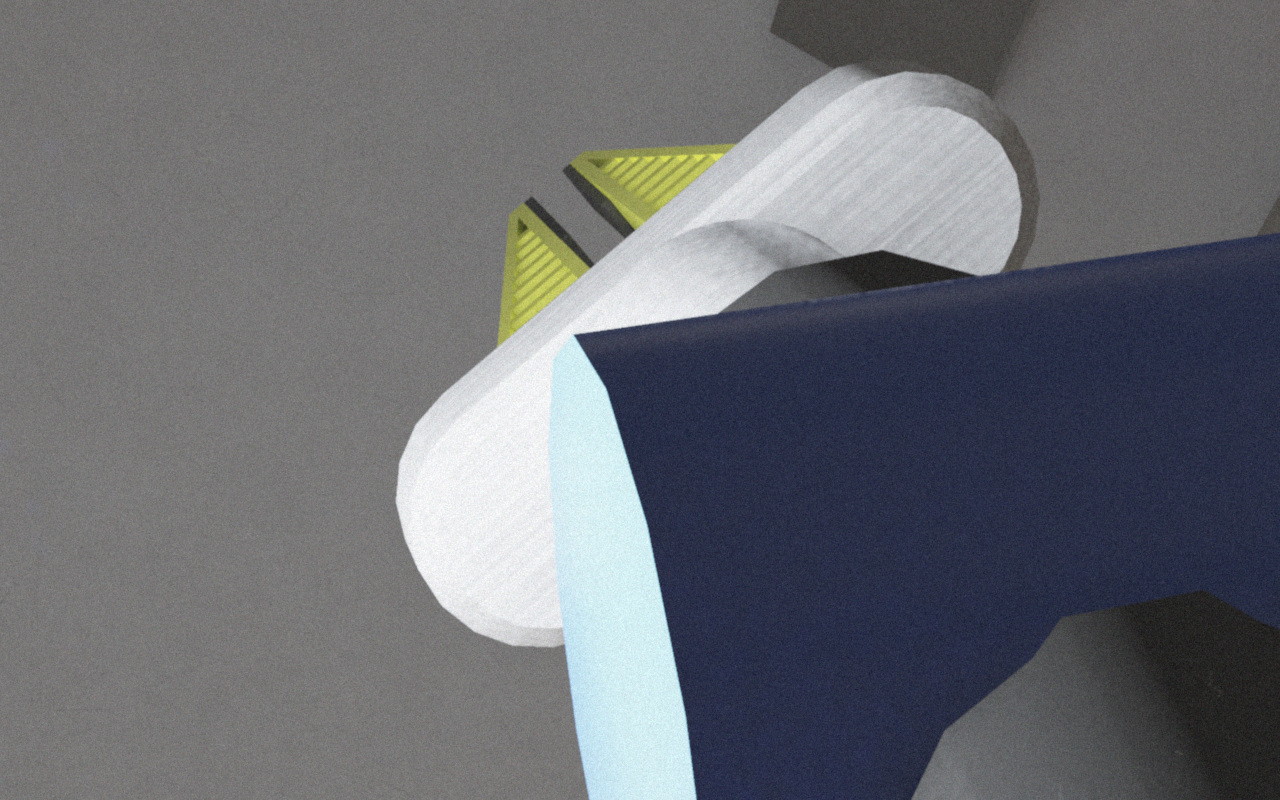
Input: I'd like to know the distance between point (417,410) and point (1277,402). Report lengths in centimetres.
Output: 166.6
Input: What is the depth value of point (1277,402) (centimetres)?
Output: 29.8
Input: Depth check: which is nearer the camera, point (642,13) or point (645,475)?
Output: point (645,475)
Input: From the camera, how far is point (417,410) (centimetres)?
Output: 195.0
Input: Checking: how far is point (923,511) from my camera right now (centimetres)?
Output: 28.8
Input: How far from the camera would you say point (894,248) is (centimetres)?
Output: 46.7
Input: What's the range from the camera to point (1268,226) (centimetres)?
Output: 198.4
